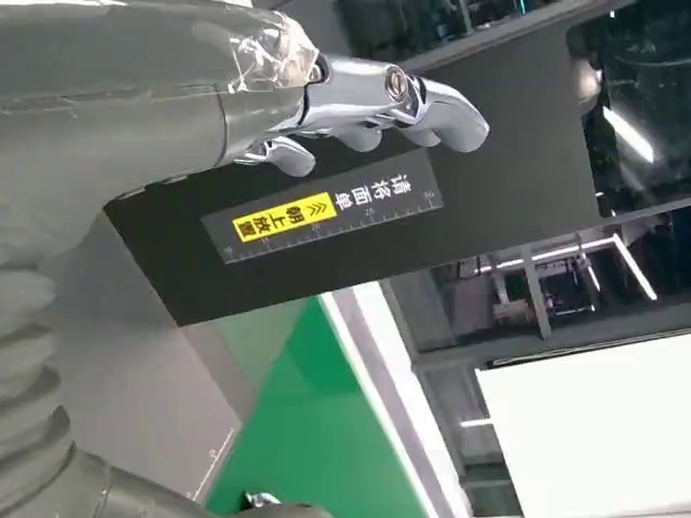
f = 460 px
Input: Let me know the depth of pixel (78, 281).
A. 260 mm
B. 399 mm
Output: B. 399 mm
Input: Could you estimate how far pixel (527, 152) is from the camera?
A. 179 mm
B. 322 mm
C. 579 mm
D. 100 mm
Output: B. 322 mm
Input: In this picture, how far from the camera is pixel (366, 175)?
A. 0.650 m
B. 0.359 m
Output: B. 0.359 m
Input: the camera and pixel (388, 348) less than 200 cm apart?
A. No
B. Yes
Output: A. No
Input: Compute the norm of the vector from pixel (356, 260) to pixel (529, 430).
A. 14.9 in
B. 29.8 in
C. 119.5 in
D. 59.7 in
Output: C. 119.5 in
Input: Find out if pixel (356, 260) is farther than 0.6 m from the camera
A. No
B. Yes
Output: A. No
